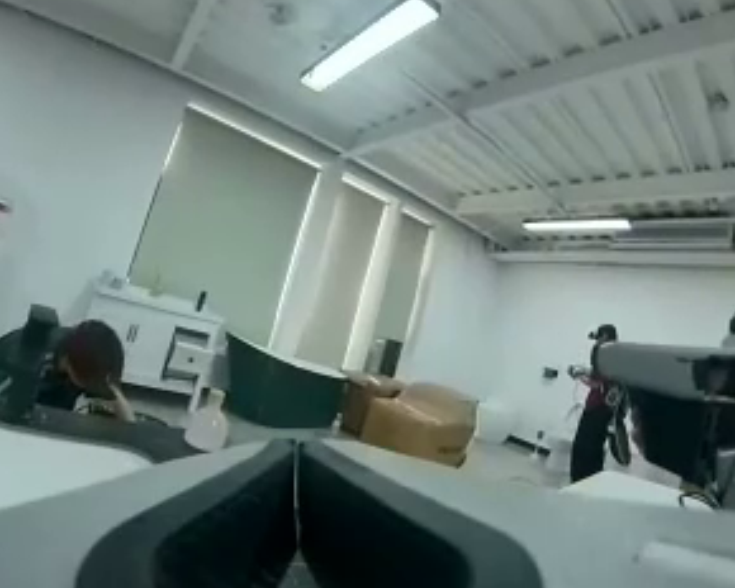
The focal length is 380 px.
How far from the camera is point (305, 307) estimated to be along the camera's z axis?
12.848 ft

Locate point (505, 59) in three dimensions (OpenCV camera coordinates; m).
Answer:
(0.975, -1.529, 2.278)

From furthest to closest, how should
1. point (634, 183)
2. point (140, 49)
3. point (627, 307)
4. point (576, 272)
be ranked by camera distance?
point (576, 272), point (627, 307), point (634, 183), point (140, 49)

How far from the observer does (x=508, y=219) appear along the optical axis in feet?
16.362

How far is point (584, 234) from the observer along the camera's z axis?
4.766 meters

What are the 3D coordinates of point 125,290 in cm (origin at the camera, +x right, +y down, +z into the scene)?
(-192.3, 0.0, 268.0)

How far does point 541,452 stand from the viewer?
4.513 metres

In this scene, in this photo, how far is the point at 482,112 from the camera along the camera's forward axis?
8.729 feet

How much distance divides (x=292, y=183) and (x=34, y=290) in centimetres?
266.1

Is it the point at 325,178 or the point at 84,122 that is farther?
the point at 325,178

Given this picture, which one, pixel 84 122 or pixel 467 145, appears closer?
pixel 84 122

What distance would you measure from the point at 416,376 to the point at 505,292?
1.854m

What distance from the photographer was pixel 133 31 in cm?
233.7

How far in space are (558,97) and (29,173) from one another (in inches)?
163.06

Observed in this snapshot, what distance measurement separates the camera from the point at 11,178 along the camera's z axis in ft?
6.946

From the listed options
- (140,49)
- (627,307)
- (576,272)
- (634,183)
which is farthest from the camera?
(576,272)

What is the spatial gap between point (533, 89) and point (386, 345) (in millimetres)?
3403

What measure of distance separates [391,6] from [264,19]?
1135 mm

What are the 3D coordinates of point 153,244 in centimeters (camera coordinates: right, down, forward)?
(-188.3, -42.0, 301.9)

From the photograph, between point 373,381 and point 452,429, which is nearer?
point 452,429

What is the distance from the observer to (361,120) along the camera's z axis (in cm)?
349.8

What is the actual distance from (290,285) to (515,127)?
2.608 metres

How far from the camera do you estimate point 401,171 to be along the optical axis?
428.1cm
